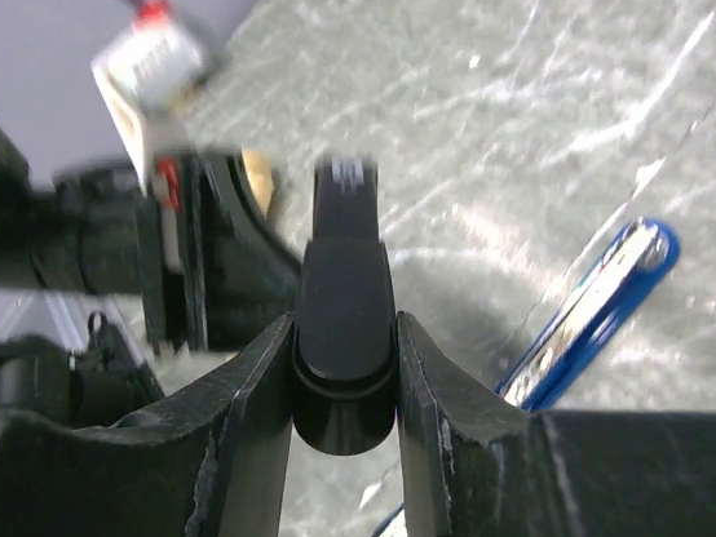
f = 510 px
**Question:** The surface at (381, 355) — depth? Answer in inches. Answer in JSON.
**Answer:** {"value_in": 5}

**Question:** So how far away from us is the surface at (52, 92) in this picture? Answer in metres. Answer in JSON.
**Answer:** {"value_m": 0.59}

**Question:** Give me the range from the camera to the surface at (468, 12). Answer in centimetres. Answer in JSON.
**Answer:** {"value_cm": 45}

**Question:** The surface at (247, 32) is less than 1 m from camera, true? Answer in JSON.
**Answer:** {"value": true}

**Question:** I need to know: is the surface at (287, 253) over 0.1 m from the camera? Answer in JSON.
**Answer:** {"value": true}

